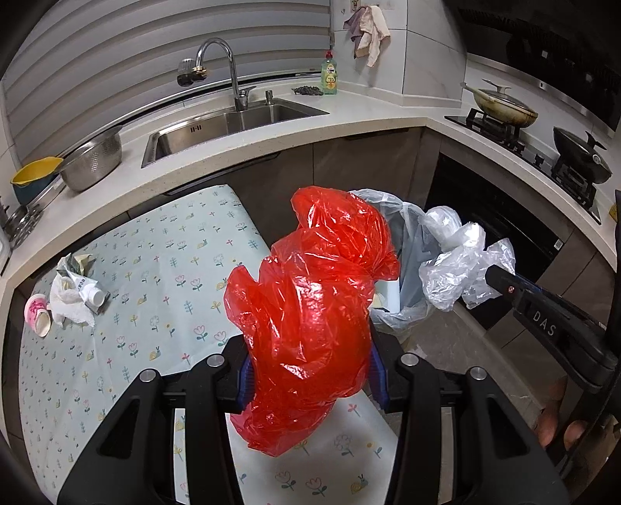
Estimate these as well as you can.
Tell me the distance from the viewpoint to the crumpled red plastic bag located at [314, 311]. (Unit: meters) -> 0.093 meters
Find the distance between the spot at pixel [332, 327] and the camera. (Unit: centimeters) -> 9.1 centimeters
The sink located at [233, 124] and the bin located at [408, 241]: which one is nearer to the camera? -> the bin
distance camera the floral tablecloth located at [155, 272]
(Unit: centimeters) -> 32.4 centimeters
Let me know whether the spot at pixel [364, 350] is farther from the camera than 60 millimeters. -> yes
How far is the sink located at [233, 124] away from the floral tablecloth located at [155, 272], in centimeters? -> 77.0 centimeters
